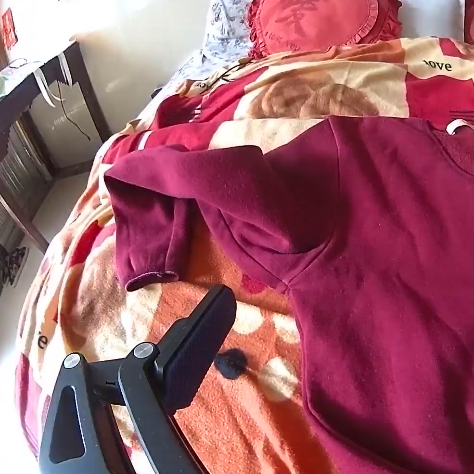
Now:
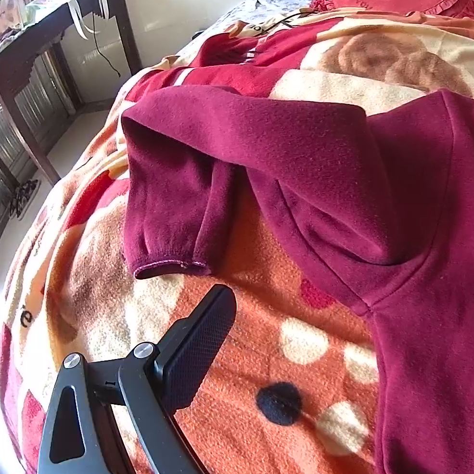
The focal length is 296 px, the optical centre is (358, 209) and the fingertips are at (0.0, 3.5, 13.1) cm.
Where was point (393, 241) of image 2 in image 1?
[294, 234]
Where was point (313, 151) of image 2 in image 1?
[225, 180]
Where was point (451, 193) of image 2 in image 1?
[344, 193]
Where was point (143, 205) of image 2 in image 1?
[127, 239]
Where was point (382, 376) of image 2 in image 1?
[300, 333]
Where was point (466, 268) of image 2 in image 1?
[363, 249]
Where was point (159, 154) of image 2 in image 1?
[134, 201]
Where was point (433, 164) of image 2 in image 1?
[327, 174]
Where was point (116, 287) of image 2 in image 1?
[113, 301]
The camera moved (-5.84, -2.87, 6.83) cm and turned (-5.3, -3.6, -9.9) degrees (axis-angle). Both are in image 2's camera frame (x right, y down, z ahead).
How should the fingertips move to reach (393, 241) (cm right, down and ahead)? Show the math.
Same point in image 1: (294, 234)
Lens distortion: small
Corrected for the turn = (294, 234) rotated by (5.3, 3.6, 9.9) degrees = (312, 197)
Shift in x = 312 − 393 = -81 px
Pixels from centre = 312 − 358 = -46 px
Depth = (focal length × move right − pixels from centre × move ahead) / shift = (296 × (-5.84) − (-46) × 6.83) / (-81) = (-1728.64 − (-314.18)) / (-81) = -1414.46 / (-81) = 17.5 cm
Right of the camera = (x − centre x) × depth / focal length = (393 − 358) × 17.5 / 296 = 2.1 cm
Down from the camera = (y − centre y) × depth / focal length = (241 − 209) × 17.5 / 296 = 1.9 cm
From the fingertips = (right, down, depth) − fingertips = (2.1, 1.9, 17.5) − (0.0, 3.5, 13.1) = (2.1, -1.6, 4.4) cm
Is that point where the fingertips would close? no
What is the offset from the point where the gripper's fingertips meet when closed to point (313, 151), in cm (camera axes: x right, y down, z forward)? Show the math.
Same point in image 1: (225, 180)
Lens distortion: too large to triangulate
Depth by eye ≈ 14.4 cm
Right of the camera = (x − centre x) × depth / focal length = (313 − 358) × 14.4 / 296 = -2.2 cm
Down from the camera = (y − centre y) × depth / focal length = (151 − 209) × 14.4 / 296 = -2.8 cm
From the fingertips = (right, down, depth) − fingertips = (-2.2, -2.8, 14.4) − (0.0, 3.5, 13.1) = (-2.2, -6.3, 1.3) cm
Is that point where the fingertips would close? no
